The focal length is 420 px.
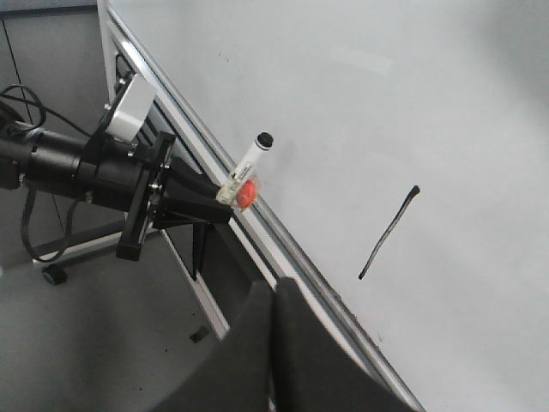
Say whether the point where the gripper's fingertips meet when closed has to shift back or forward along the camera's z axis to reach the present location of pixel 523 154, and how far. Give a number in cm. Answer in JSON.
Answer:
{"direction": "forward", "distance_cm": 10.1}

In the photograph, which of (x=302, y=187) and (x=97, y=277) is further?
(x=97, y=277)

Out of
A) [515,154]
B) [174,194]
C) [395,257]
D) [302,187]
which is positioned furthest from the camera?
[302,187]

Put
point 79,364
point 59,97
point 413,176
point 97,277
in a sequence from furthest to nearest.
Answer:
point 97,277
point 79,364
point 59,97
point 413,176

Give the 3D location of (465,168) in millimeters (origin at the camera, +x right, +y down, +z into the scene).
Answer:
(111, -17, 249)

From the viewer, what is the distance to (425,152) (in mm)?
270

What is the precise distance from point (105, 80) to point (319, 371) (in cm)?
102.1

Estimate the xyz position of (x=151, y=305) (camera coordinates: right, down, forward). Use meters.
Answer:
(-0.390, 0.333, 1.302)

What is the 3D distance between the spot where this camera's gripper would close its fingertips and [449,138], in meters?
0.181

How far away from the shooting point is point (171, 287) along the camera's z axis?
4.439ft

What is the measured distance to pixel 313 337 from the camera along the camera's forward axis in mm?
82

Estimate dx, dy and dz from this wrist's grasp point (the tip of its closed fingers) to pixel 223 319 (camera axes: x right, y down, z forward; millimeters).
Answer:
(-104, 201, 681)

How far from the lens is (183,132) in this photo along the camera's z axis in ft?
2.103

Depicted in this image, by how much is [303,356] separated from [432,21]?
8.88 inches

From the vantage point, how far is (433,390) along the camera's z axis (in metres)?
0.328

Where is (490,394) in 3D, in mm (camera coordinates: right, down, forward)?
(141, 131, 281)

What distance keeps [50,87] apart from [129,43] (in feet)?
0.849

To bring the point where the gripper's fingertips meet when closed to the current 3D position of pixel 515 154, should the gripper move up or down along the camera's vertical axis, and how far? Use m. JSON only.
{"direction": "up", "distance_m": 0.054}

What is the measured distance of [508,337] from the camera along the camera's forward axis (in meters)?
0.257

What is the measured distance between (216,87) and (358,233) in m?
0.265

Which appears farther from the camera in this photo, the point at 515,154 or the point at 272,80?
the point at 272,80

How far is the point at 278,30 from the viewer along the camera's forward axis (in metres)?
0.369

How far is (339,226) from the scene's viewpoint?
37.3cm

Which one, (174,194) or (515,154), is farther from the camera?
(174,194)

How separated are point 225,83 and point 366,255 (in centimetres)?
26.0

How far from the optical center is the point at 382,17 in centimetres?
27.0

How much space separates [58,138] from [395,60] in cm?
27.9
